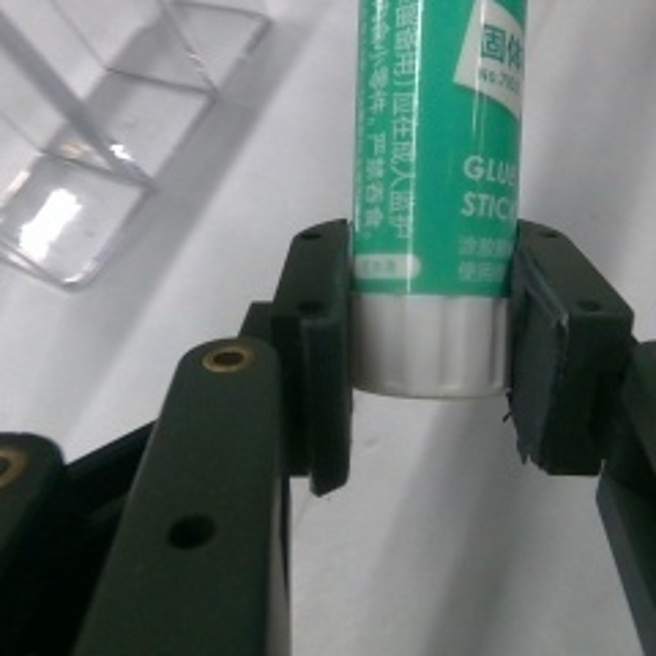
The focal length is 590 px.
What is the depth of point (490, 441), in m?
0.135
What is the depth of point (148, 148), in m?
0.200
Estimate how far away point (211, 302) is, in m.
0.175
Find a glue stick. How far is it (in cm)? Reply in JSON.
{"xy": [441, 47], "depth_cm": 6.5}
